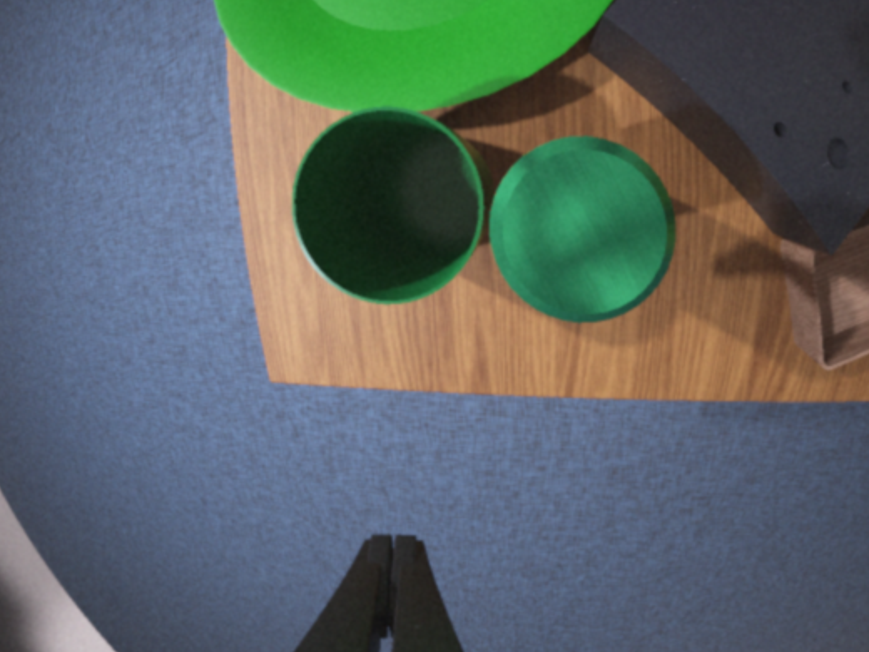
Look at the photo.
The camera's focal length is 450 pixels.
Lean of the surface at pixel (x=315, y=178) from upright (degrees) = 1
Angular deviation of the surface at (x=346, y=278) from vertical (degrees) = 1
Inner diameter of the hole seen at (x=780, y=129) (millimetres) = 7
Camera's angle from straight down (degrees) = 23
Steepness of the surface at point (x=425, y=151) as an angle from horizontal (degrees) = 0
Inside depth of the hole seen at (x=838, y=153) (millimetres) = 5
